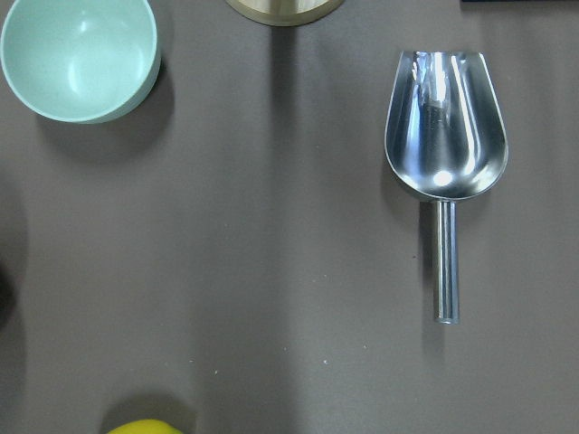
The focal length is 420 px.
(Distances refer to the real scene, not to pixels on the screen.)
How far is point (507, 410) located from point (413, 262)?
0.147 meters

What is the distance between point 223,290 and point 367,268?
0.131 metres

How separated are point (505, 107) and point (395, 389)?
0.268 meters

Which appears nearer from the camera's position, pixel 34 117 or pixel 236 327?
pixel 236 327

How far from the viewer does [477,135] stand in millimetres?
350

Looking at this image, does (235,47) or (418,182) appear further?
(235,47)

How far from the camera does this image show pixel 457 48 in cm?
38.1

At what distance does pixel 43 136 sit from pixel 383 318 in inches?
14.18

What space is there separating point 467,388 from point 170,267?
281 millimetres

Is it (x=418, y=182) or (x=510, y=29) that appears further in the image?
(x=510, y=29)

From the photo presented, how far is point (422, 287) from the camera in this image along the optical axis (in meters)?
0.368

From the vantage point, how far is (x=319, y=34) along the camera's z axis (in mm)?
390

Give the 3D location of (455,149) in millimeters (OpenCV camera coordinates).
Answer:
(138, -55, 350)

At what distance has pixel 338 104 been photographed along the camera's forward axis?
1.261 ft

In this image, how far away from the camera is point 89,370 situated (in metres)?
0.380

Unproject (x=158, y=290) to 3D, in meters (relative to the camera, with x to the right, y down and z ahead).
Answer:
(-0.120, 0.068, 0.381)

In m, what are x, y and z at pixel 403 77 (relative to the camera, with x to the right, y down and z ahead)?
(0.097, -0.119, 0.358)

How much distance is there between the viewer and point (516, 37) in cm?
37.9

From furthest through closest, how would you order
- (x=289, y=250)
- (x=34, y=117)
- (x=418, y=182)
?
1. (x=34, y=117)
2. (x=289, y=250)
3. (x=418, y=182)

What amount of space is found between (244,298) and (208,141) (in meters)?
0.149

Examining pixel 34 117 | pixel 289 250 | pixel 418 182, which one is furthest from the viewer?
pixel 34 117

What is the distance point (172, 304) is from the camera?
0.380 meters

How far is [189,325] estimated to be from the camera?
14.86 inches
